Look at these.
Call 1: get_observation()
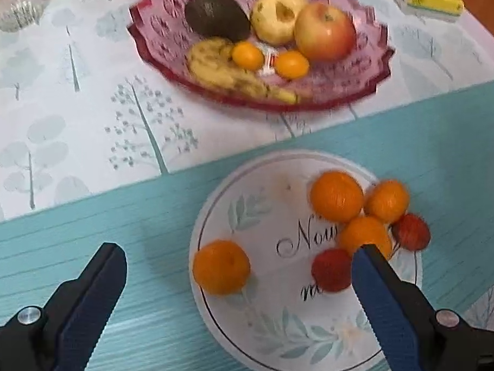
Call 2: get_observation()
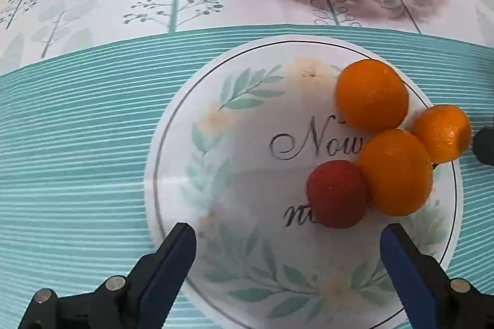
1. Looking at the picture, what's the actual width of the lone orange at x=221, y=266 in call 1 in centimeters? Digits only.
4.0
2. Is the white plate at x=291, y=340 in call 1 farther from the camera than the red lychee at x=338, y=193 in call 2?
Yes.
